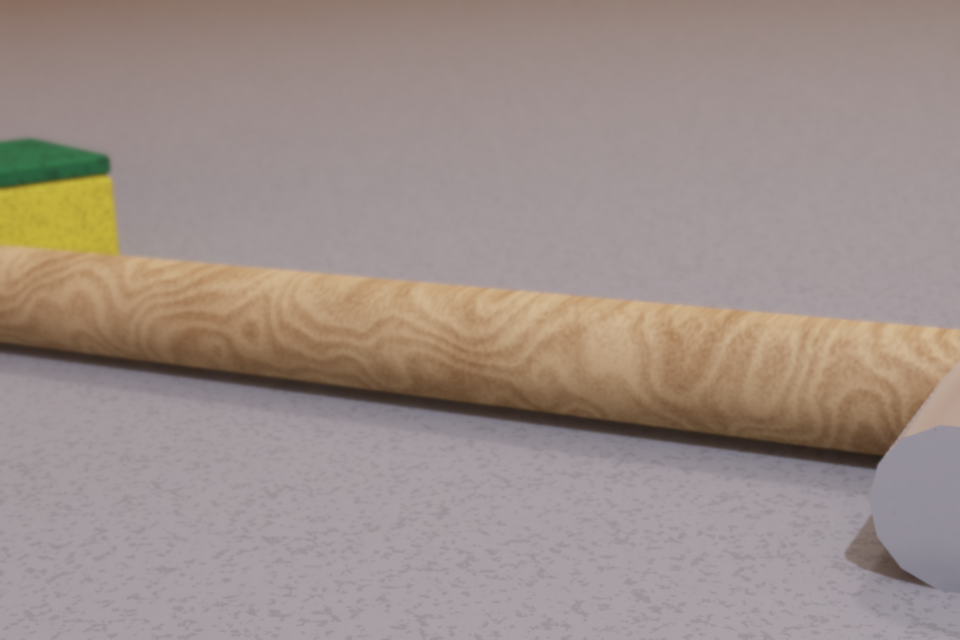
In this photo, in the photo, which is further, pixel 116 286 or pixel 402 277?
pixel 402 277

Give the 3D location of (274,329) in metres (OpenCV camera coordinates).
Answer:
(-0.045, 0.002, 0.331)

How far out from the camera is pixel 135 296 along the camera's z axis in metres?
0.35

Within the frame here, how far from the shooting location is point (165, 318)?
34.5 centimetres

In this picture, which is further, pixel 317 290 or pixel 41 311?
pixel 41 311

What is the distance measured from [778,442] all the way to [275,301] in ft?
0.38

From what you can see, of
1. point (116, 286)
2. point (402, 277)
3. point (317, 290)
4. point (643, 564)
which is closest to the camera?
point (643, 564)

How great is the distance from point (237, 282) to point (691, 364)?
111 millimetres

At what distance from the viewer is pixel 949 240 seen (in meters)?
0.47

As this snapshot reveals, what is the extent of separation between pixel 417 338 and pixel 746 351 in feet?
0.23

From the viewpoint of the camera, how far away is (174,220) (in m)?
0.55

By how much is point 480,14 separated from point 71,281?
4.713 ft

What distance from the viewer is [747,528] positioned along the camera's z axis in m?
0.25

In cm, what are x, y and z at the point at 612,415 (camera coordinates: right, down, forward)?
(2.7, 1.9, 30.1)

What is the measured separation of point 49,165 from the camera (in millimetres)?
457

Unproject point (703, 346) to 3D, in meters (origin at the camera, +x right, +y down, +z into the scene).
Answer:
(0.043, 0.005, 0.287)

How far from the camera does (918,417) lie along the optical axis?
23.4 centimetres

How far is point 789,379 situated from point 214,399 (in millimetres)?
130

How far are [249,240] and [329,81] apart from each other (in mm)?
546

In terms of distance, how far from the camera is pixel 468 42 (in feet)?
4.38

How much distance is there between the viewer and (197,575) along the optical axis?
0.799ft

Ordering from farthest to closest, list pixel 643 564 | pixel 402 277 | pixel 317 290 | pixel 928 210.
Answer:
1. pixel 928 210
2. pixel 402 277
3. pixel 317 290
4. pixel 643 564
